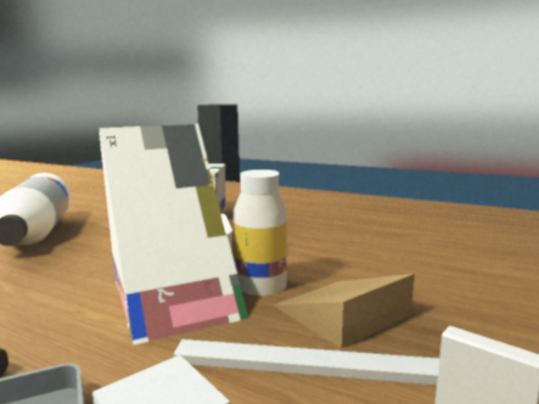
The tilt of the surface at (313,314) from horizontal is 90 degrees.
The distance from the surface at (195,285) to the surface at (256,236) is 6 cm.
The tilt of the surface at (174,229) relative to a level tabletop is 51 degrees.
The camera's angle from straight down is 76 degrees.
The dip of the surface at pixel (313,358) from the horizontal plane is 0 degrees.
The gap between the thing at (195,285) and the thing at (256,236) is 1 cm.
